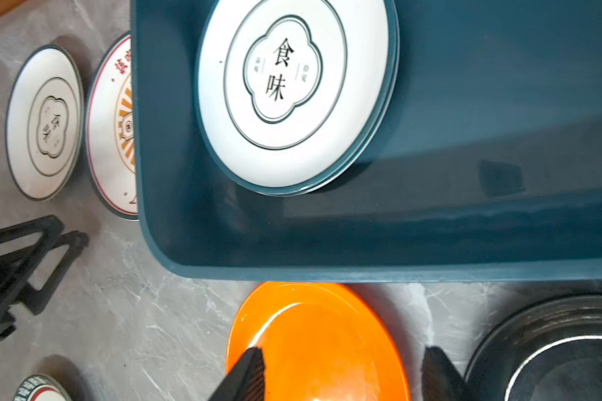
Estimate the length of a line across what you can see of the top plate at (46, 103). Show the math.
Actual size ≈ 18.2 cm
Edge pixels: (36, 200), (51, 45)
Apparent size = √((51 − 36)² + (200 − 45)²) = 156 px
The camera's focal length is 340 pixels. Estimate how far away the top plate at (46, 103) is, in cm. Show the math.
Depth = focal length × actual size / apparent size = 340 × 18.2 / 156 = 39.7 cm
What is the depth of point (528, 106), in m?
0.197
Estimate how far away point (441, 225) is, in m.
0.213
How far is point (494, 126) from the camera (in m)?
0.204
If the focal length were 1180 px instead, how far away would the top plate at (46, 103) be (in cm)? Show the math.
Depth = focal length × actual size / apparent size = 1180 × 18.2 / 156 = 137.7 cm
